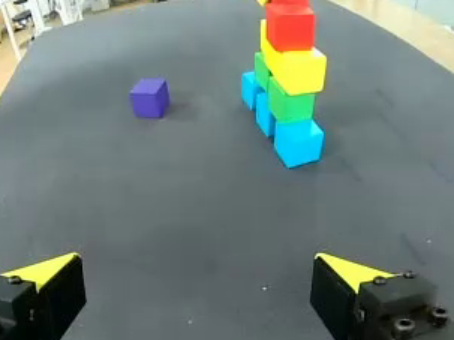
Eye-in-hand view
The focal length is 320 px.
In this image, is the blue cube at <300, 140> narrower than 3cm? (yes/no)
no
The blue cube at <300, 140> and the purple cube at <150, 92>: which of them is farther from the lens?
the purple cube
